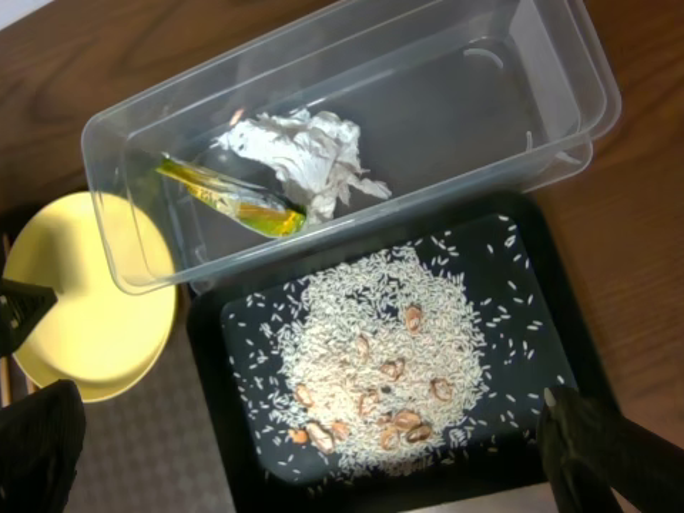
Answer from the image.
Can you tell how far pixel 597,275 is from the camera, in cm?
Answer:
Pixel 597,275 sits about 34.1 cm away.
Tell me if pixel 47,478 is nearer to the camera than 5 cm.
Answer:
No
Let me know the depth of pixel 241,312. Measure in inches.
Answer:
Roughly 15.2 in from the viewpoint.
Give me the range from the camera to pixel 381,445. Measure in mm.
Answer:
356 mm.
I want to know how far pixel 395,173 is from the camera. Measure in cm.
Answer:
The camera is 36.9 cm from pixel 395,173.
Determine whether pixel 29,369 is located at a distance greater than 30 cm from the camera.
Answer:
Yes
